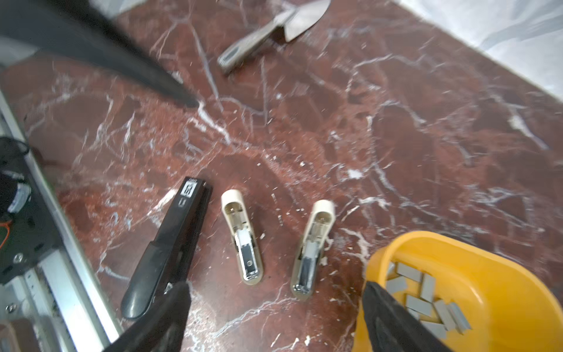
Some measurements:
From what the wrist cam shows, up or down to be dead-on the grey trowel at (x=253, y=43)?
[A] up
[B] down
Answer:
A
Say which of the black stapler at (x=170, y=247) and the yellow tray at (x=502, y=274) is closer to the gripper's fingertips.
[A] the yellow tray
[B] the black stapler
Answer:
B
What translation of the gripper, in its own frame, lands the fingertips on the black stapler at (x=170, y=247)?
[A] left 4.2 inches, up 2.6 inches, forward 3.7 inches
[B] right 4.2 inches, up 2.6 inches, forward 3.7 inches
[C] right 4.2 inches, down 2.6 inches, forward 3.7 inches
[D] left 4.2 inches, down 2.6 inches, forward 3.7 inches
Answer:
D
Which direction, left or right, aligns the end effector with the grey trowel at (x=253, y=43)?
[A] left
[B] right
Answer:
A
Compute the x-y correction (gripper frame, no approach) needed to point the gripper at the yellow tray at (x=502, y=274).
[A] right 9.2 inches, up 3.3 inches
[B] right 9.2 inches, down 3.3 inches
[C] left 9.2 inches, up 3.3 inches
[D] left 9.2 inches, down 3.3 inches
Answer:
B
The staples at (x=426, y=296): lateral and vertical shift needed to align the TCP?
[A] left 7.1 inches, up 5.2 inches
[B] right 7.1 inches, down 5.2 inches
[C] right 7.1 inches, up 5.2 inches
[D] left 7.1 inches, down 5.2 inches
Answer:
B
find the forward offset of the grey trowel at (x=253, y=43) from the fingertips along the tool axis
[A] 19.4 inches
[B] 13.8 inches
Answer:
B
